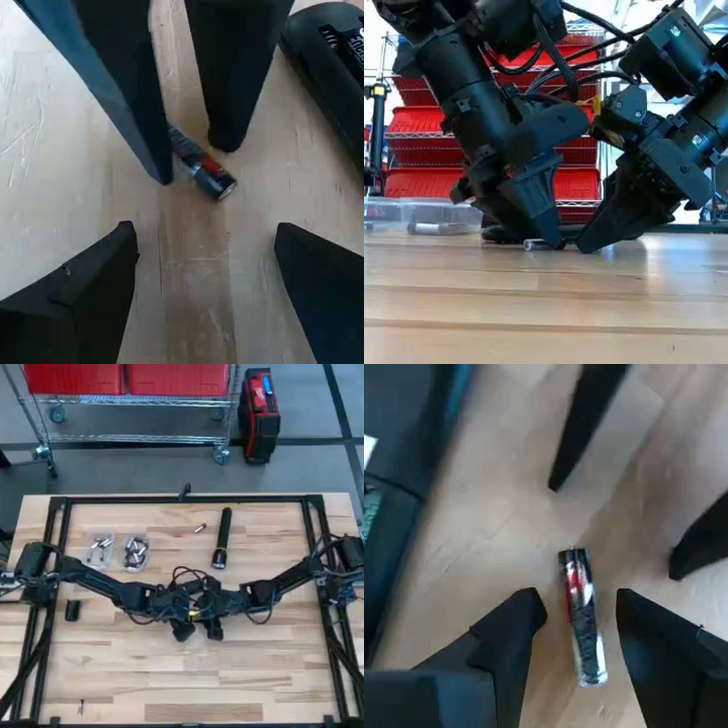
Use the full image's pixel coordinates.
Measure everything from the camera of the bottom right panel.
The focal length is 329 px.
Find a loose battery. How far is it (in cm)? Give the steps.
Pixel: (580, 616)
Opposite edges: (572, 549), (595, 687)
Span in pixels = √((595 - 572)² + (687 - 549)²) = 140 px
True span ≈ 4.4 cm
Distance = focal length × true span / span in pixels = 329 × 4.4 / 140 = 10.3 cm
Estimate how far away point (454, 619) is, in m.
0.10
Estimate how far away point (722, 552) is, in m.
0.10
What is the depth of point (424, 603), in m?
0.10
